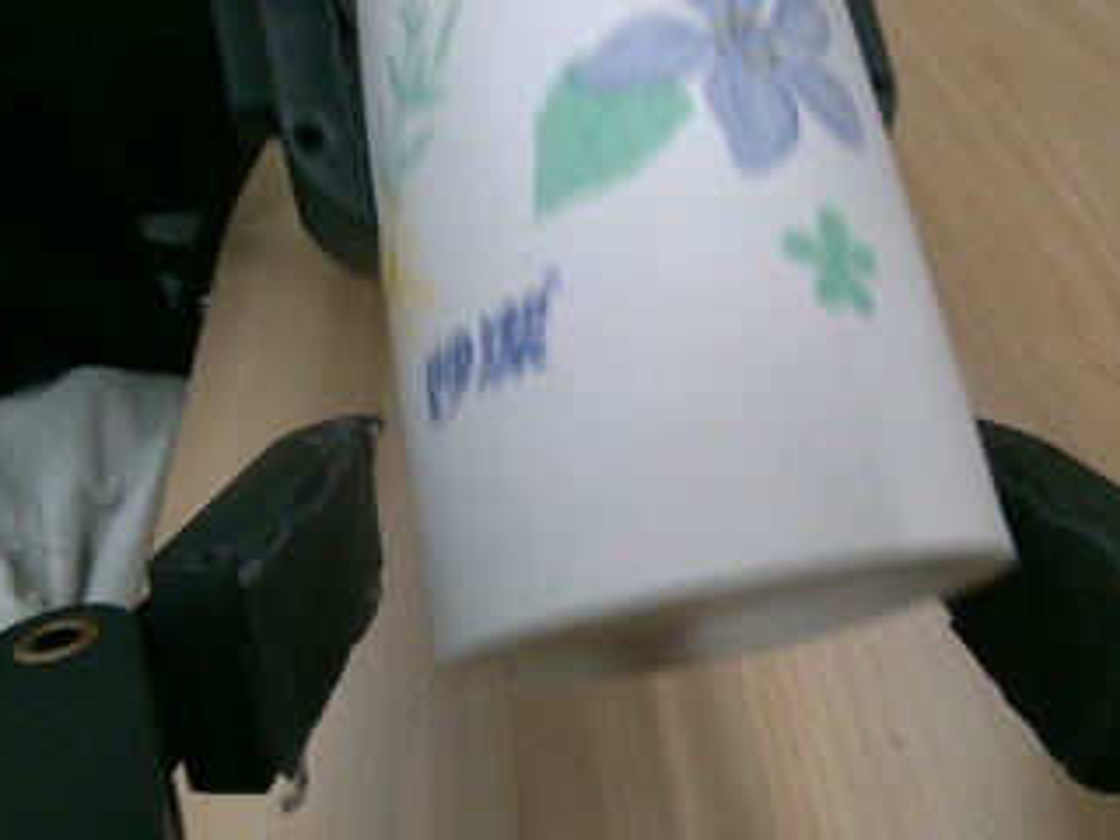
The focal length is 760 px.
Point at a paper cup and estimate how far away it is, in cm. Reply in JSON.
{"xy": [698, 463], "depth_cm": 6.0}
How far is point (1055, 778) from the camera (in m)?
0.165
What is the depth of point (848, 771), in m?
0.173
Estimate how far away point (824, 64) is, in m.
0.071
